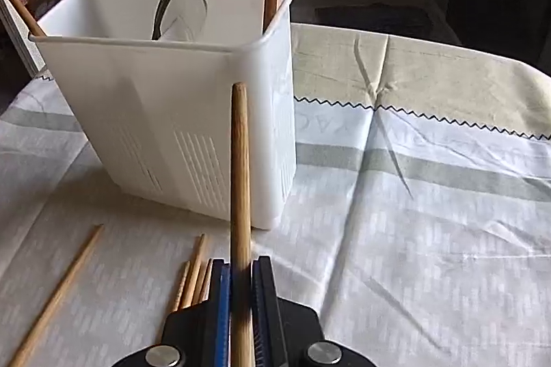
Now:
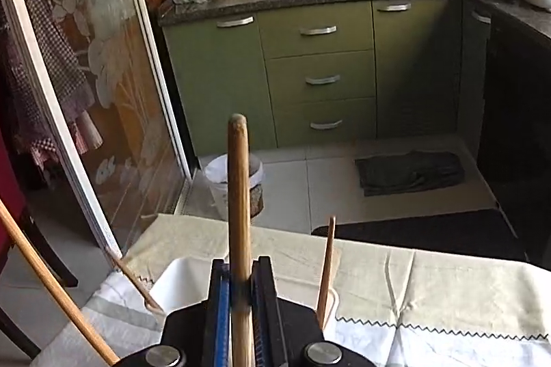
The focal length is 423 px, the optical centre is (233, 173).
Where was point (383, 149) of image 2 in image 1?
out of view
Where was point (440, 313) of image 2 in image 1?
[427, 98]
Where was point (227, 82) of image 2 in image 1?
out of view
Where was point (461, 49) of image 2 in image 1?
out of view
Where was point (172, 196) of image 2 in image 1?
hidden
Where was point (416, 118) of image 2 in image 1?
out of view
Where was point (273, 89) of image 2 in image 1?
out of view
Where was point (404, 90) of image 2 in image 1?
out of view
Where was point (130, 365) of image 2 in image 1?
on the gripper
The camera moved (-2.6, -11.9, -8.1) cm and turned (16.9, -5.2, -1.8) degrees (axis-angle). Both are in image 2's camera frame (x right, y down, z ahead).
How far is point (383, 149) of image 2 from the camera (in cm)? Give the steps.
In image 1: out of view, so can't triangulate
Estimated depth: about 193.9 cm
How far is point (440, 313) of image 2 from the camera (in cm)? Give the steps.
In image 1: (427, 98)
Lens distortion: too large to triangulate
Estimated depth: about 42.1 cm
